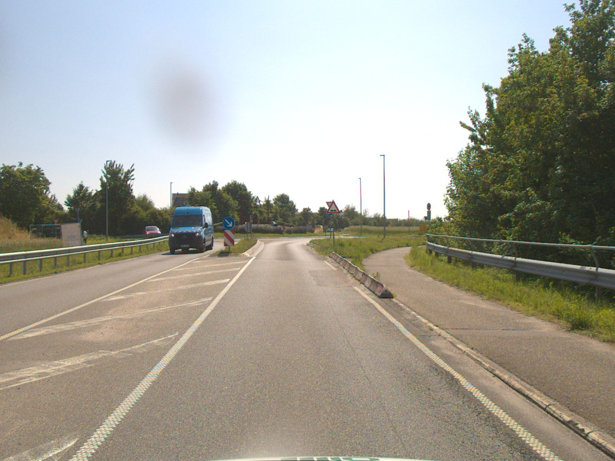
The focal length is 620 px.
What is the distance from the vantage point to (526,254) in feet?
56.3

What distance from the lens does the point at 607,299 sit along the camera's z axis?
11.3 meters

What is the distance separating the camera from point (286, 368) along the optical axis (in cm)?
673

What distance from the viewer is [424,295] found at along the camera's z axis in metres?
13.8

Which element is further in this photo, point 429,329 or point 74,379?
point 429,329

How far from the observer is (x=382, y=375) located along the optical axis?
6445 millimetres

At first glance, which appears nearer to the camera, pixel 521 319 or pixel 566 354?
pixel 566 354

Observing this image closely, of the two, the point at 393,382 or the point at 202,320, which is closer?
the point at 393,382

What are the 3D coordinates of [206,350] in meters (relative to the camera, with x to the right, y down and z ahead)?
(-1.24, 1.40, 7.59)

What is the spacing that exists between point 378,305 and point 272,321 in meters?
2.71

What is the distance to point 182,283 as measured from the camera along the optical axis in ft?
52.4

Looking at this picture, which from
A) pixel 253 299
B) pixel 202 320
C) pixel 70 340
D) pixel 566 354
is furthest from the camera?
pixel 253 299

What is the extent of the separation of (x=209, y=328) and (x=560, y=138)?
10.4 meters

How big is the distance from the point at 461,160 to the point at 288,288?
2317cm

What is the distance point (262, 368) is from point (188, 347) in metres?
1.46

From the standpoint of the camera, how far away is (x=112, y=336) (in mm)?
8477

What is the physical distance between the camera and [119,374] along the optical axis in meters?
6.37

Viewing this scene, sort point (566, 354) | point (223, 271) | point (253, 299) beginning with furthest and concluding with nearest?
point (223, 271), point (253, 299), point (566, 354)

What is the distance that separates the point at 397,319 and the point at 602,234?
5.63 m

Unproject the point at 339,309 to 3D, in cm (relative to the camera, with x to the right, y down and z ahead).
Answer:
(58, 138, 1138)

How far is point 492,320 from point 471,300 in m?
2.91

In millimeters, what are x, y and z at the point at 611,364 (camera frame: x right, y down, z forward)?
(3340, 1405, 6888)

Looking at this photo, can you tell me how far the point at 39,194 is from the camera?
204 feet
